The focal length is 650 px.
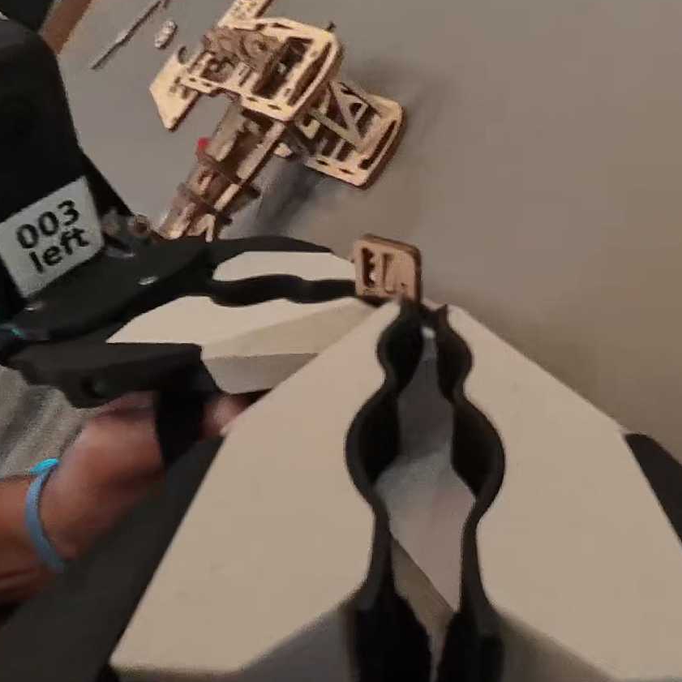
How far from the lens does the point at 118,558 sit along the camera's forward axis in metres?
0.080

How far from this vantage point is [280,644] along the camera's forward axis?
6.6cm

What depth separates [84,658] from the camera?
69mm

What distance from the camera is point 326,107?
314 millimetres

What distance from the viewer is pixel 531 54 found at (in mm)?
243

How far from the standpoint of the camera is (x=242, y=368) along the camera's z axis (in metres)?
0.179
